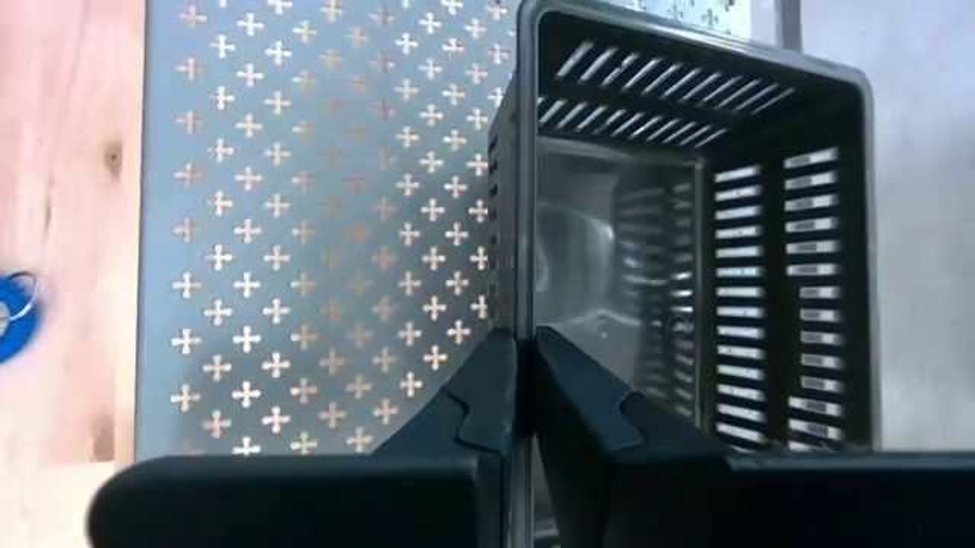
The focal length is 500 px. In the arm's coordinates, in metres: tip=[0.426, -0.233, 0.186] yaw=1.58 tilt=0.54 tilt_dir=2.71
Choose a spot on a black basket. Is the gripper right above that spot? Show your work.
Black basket: at (747, 229)
Where the gripper would land: (472, 348)
Error right in the image ≈ 0.099 m
Error up in the image ≈ 0.042 m
Image right, in the arm's axes = (cos(yaw), sin(yaw)) = (cos(1.58), sin(1.58)) = (-0.009, 1.000)
Image up, in the arm's axes = (-sin(yaw), cos(yaw)) = (-1.000, -0.009)
Move = error right * image right + error up * image up = 0.099 * (-0.009, 1.000) + 0.042 * (-1.000, -0.009) = (-0.043, 0.099) m
Target = tip + move = (0.426, -0.233) + (-0.043, 0.099) = (0.383, -0.134) m
Distance to move = sqrt((-0.043)^2 + 0.099^2) = 0.108 m
Lined up (within 0.02 m)? 0.108 >= 0.02, so no
